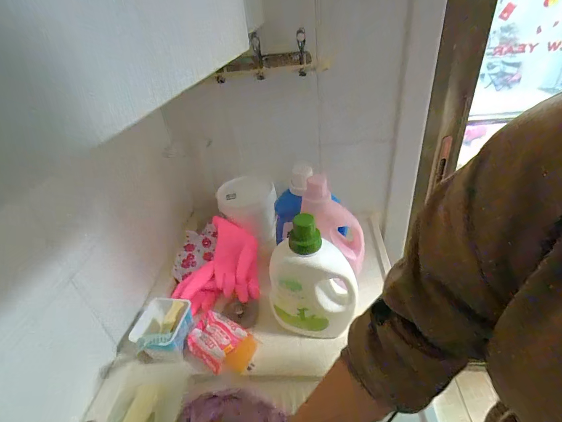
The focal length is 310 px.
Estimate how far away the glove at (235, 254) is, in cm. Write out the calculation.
Endpoints: (236, 224), (240, 301)
True size ≈ 19.7 cm
Size in the image = √((240 - 236)² + (301 - 224)²) = 77 px
Distance = focal length · true size / size in the image = 310 · 19.7 / 77 = 79.3 cm
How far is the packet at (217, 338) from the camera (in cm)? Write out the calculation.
Endpoints: (193, 327), (248, 366)
True size ≈ 13.9 cm
Size in the image = √((248 - 193)² + (366 - 327)²) = 67 px
Distance = focal length · true size / size in the image = 310 · 13.9 / 67 = 64.3 cm
